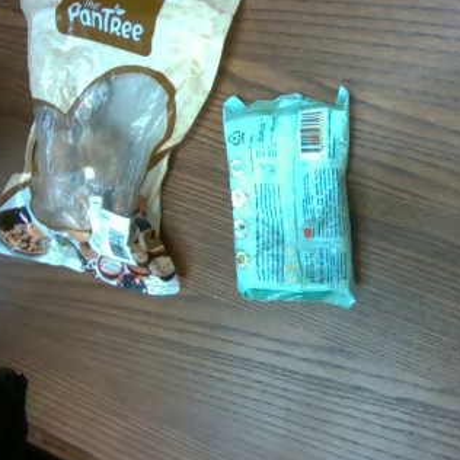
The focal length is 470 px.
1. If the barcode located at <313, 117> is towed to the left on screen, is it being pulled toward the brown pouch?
Yes.
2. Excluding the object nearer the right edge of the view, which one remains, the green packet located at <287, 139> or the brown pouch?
The brown pouch.
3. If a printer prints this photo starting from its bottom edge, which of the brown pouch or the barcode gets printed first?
The barcode.
